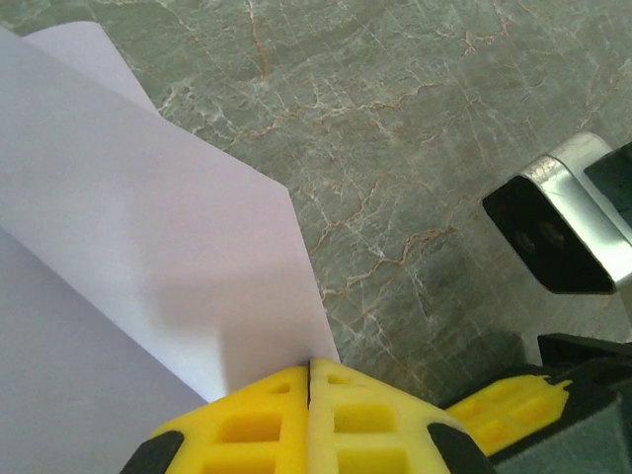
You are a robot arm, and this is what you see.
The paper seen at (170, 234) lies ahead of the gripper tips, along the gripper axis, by 2.9 cm.
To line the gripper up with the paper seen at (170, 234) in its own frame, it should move 4.1 cm to the left and 2.5 cm up.
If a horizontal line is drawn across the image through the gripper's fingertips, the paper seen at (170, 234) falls above it.
